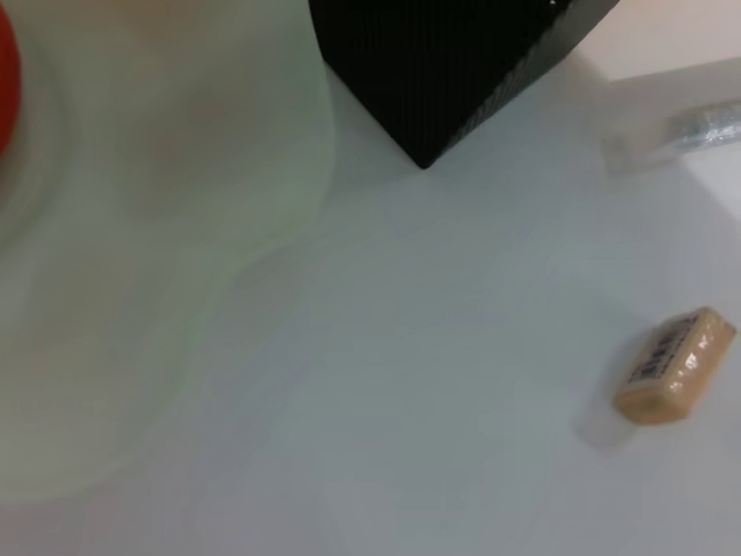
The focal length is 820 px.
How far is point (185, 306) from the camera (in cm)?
22.0
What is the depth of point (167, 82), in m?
0.23
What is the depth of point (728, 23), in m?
0.29
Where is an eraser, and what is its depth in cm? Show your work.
Location: (670, 376)
Endpoints: (643, 424), (709, 308)
Span in the image = sqrt((709 - 643)**2 + (424 - 308)**2) = 133 px
Real span ~ 3.7 cm
Distance from the camera = focal length * real span / span in the image = 820 * 3.7 / 133 = 22.8 cm
